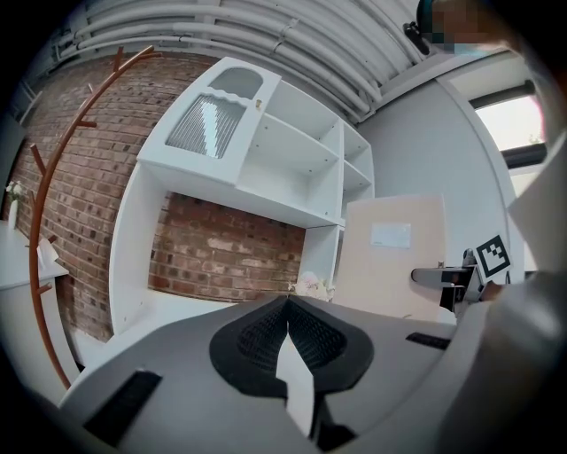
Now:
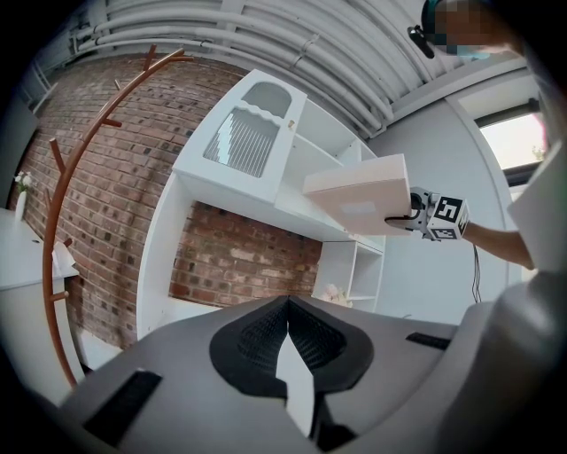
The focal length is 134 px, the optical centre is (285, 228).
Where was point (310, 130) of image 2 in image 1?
[289, 113]
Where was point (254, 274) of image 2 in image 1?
[234, 264]
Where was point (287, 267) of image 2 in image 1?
[269, 256]
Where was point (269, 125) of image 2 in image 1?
[235, 107]
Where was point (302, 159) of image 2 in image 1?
[277, 141]
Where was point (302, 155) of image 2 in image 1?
[276, 137]
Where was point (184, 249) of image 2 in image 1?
[162, 241]
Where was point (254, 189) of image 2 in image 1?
[215, 171]
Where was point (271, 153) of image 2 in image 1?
[235, 134]
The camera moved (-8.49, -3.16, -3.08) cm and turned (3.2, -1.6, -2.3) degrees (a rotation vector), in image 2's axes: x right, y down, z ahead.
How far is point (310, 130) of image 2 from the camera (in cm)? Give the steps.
Match in image 1: (289, 113)
Lens distortion: too large to triangulate
Depth ≈ 69.6 cm
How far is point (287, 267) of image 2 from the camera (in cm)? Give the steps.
Match in image 1: (269, 256)
Lens distortion: small
Without the rotation = (269, 256) rotated by (-3.2, 1.6, 2.3) degrees = (271, 263)
Disparity in x = 271 − 287 = -16 px
Pixels from centre = 271 − 285 = -14 px
Depth = (focal length × move right − pixels from centre × move ahead) ÷ disparity = (134 × (-8.49) − (-14) × (-3.08)) ÷ (-16) = (-1137.66 − 43.12) ÷ (-16) = -1180.78 ÷ (-16) = 73.8 cm
